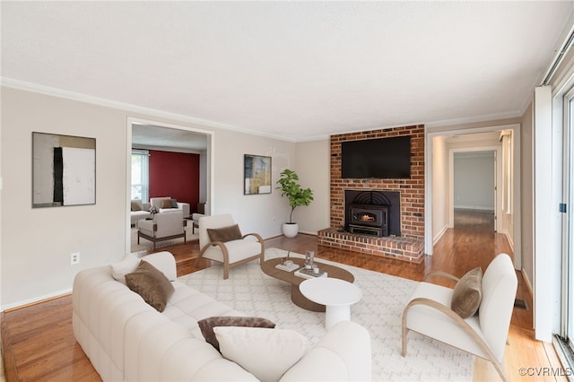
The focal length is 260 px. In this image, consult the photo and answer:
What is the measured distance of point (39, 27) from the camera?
6.17 ft

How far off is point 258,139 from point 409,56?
13.3 feet

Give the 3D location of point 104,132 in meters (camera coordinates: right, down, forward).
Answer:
(-2.54, -0.82, 3.59)

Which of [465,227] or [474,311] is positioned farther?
[465,227]

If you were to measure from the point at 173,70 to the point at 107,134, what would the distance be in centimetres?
175

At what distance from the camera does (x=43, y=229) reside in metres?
3.12

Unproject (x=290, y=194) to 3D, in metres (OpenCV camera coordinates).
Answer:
(0.08, 0.08, 6.35)

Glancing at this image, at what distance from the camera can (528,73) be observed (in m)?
2.66

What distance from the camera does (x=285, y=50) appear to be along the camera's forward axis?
2201mm

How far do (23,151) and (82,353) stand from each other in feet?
7.84

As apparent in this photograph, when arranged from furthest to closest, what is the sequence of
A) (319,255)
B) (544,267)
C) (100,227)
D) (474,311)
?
(319,255), (100,227), (544,267), (474,311)

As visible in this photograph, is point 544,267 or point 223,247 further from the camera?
point 223,247

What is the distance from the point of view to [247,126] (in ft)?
17.7

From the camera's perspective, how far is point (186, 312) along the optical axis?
2.04 meters

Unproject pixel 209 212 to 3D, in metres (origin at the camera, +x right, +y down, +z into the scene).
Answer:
(-1.51, 0.43, 5.02)

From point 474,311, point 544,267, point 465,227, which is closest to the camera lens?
point 474,311

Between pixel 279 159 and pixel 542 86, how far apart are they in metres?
4.91

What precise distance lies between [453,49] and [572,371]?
2675 mm

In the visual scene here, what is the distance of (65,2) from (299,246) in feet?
16.2

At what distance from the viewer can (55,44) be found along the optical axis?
2115 millimetres

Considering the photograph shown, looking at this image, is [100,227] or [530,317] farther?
[100,227]

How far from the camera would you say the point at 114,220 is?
3.75 m

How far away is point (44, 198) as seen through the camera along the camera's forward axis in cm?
312
